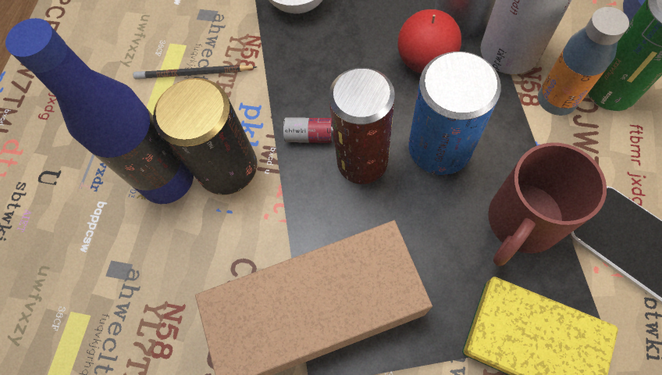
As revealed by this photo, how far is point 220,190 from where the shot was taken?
495 mm

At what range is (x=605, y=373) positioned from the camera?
1.306 feet

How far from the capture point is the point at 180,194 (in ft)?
1.67

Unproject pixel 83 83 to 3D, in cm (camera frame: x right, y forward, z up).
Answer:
(-17.6, 34.6, 7.4)

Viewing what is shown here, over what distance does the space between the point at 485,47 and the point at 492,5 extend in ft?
0.14

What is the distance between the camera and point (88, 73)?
13.78 inches

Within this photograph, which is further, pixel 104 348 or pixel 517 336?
pixel 104 348

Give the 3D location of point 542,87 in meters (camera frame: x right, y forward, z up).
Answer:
(0.224, 0.518, 0.106)

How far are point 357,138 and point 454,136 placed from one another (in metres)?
0.09

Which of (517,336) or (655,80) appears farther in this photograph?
(655,80)

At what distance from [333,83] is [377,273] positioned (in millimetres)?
161

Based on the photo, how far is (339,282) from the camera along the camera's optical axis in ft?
1.34

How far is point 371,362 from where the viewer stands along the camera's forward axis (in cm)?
43.9

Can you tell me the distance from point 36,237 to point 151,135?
7.92 inches

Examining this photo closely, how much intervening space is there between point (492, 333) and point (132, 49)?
50.9cm

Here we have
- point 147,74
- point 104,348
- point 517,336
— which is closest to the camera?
point 517,336

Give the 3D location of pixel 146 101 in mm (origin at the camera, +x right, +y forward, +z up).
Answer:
(-213, 562, 99)

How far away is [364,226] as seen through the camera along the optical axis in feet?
1.60

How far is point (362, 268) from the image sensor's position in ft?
1.35

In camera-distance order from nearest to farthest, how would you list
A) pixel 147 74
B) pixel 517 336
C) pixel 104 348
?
pixel 517 336
pixel 104 348
pixel 147 74

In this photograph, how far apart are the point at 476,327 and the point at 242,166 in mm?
260

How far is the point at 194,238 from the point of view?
19.56 inches
